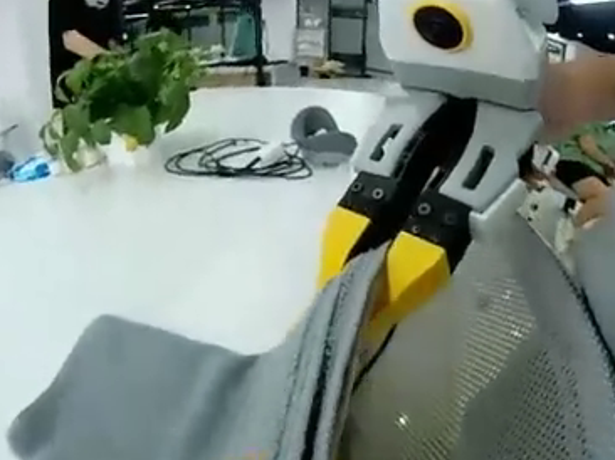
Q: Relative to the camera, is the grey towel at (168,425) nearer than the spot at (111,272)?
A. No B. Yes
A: B.
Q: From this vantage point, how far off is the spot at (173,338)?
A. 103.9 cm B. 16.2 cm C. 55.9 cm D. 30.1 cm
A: D.
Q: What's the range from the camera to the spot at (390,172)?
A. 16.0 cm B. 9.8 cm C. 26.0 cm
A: A.
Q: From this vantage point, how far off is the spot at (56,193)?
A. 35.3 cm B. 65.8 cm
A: B.
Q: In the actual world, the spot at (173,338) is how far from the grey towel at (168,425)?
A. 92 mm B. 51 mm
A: A.
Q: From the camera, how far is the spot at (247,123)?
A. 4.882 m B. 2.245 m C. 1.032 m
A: C.
